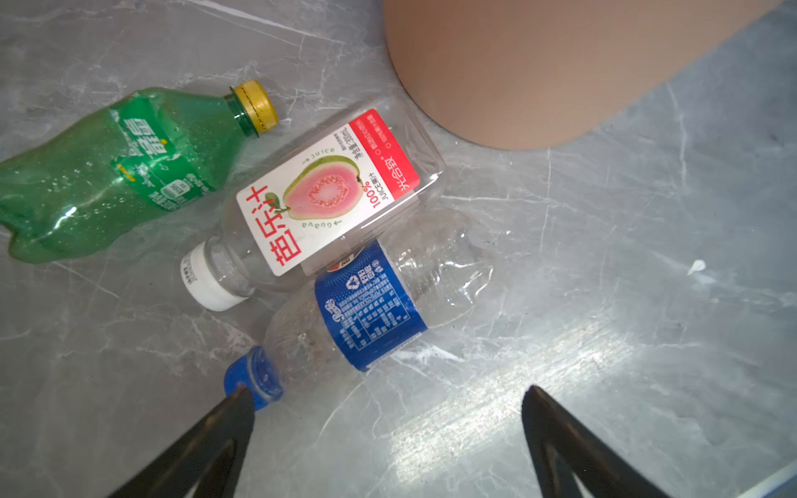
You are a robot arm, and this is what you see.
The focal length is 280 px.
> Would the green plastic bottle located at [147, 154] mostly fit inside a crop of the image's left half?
yes
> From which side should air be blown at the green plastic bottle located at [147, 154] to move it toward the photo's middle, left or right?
left
